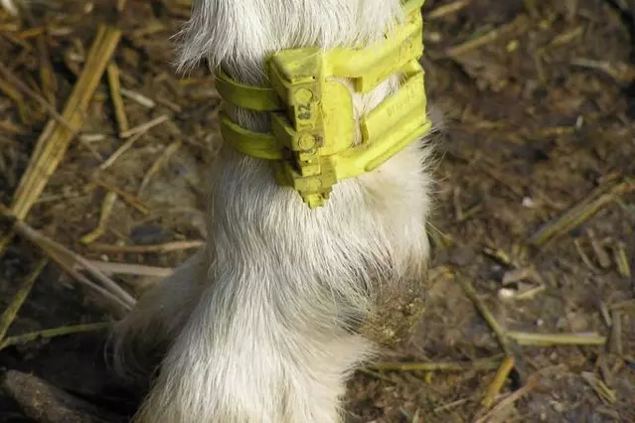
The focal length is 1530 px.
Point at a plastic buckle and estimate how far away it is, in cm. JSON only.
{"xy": [302, 124], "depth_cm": 35.9}
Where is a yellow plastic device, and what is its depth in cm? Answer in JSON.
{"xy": [331, 111], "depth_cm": 36.6}
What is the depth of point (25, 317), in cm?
49.1
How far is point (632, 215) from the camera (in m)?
0.54
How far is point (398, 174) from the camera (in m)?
0.41
